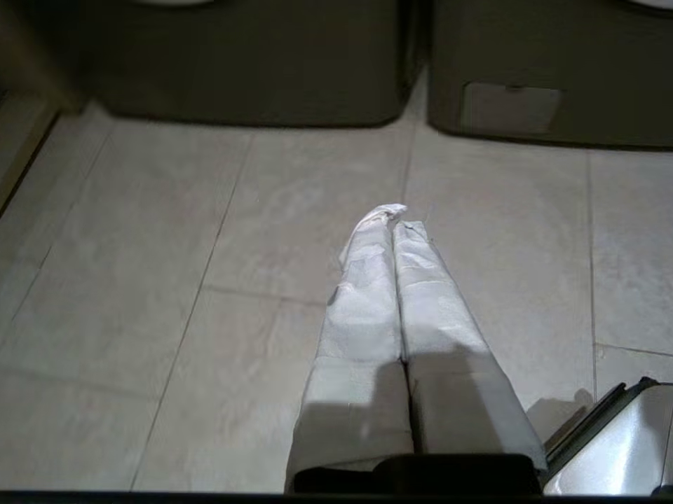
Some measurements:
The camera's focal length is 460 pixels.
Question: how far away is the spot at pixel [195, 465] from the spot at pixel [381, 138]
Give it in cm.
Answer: 70.1 cm

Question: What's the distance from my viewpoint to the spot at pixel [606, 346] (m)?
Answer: 0.722 m

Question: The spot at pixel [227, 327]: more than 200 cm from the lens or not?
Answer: No

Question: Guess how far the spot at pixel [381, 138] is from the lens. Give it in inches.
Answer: 37.9 in

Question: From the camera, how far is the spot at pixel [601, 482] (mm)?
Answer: 429 mm

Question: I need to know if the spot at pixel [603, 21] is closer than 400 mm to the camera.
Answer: No

